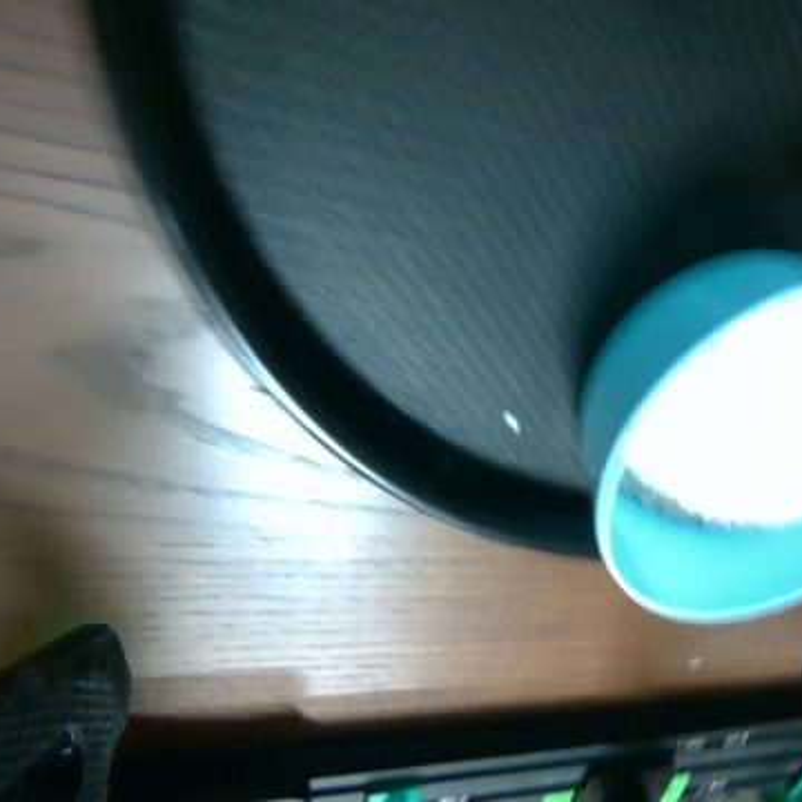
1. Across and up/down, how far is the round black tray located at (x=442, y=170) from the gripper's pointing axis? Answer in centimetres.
left: 0.6 / up: 4.4
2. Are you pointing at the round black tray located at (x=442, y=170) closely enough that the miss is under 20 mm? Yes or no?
no
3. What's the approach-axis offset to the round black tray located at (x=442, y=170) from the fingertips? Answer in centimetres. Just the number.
12.1
